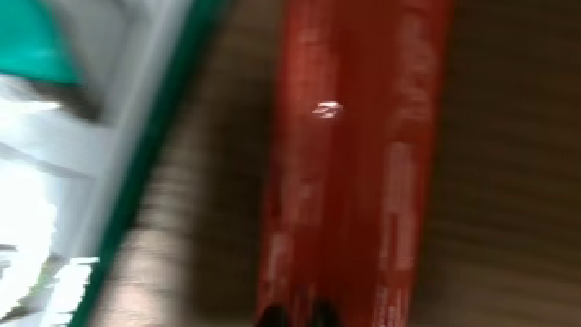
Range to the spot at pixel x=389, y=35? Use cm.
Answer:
roughly 8.9 cm
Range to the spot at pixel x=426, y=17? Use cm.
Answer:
roughly 9.1 cm
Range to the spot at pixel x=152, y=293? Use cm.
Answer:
roughly 10.6 cm
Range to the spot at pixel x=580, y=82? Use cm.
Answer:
roughly 10.0 cm
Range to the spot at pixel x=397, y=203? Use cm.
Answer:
roughly 9.4 cm
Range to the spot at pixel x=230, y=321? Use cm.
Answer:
roughly 10.6 cm
